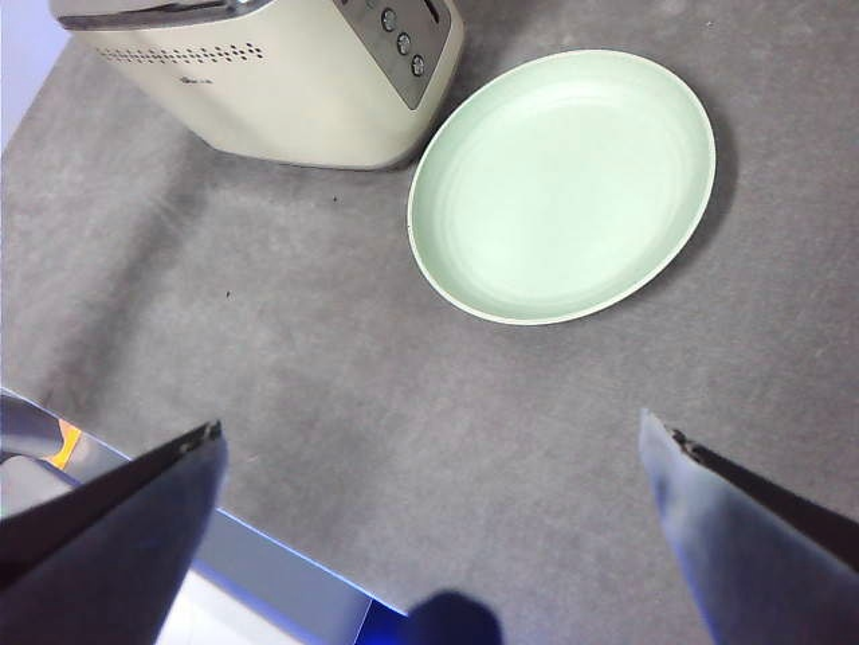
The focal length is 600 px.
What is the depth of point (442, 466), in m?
0.378
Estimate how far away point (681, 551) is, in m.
0.119
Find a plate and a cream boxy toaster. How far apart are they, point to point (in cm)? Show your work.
Plate: at (561, 184), depth ≈ 39.1 cm
Cream boxy toaster: at (338, 83), depth ≈ 38.5 cm
Difference across the image ≈ 15.6 cm
Depth difference = 39.1 - 38.5 = 0.6 cm
Straight-line distance = √(difference across the image² + depth difference²) = √(15.6² + 0.6²) = 15.6 cm
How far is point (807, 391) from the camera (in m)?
0.309
